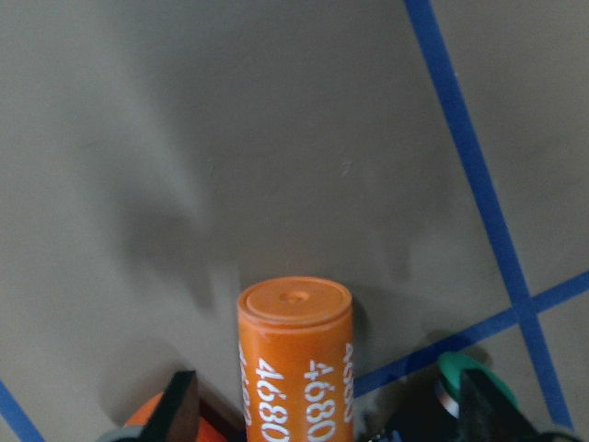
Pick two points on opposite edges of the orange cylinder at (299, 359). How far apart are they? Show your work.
Physical span ≈ 4.4 cm
Opposite edges: (240, 359), (352, 359)
Span in pixels = 352 - 240 = 112 px
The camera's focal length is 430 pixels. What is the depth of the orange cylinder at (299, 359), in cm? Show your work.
Depth = focal length * physical span / span in pixels = 430 * 4.4 / 112 = 16.9 cm
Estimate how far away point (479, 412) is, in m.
0.13
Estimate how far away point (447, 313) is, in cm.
20.6
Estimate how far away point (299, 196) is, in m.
0.19
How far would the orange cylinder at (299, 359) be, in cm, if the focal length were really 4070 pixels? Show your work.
Depth = focal length * physical span / span in pixels = 4070 * 4.4 / 112 = 159.9 cm
